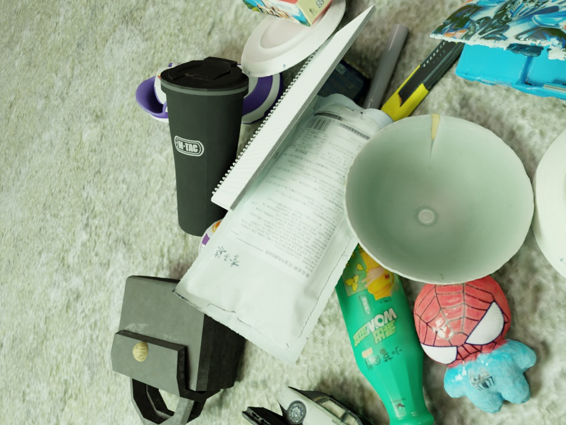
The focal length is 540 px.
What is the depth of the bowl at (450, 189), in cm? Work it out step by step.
Opposite edges: (345, 199), (533, 199)
True size across the line of sight: about 18.2 cm
Size in the image = 533 - 345 = 188 px
Depth = focal length * true size / size in the image = 540 * 18.2 / 188 = 52.3 cm
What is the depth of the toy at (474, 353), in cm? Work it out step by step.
Opposite edges: (430, 284), (497, 412)
True size across the line of sight: about 13.0 cm
Size in the image = sqrt((497 - 430)^2 + (412 - 284)^2) = 144 px
Depth = focal length * true size / size in the image = 540 * 13.0 / 144 = 48.8 cm
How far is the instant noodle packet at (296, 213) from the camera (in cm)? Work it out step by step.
Opposite edges: (375, 110), (234, 331)
True size across the line of sight: about 27.2 cm
Size in the image = sqrt((375 - 234)^2 + (331 - 110)^2) = 262 px
Depth = focal length * true size / size in the image = 540 * 27.2 / 262 = 56.1 cm
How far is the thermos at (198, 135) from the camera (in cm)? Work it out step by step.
Opposite edges: (180, 63), (201, 234)
True size across the line of sight: about 22.2 cm
Size in the image = sqrt((201 - 180)^2 + (234 - 63)^2) = 172 px
Depth = focal length * true size / size in the image = 540 * 22.2 / 172 = 69.7 cm
